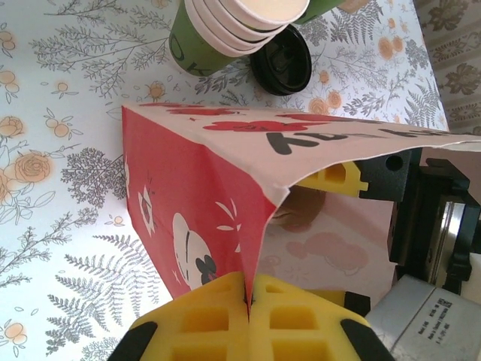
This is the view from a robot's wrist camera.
Give the coordinates of the flat black disc relative to where the fingertips meet when the gripper is closed, in cm, camera axes x right, y down, z forward.
Answer:
(5.0, -19.5, 29.6)
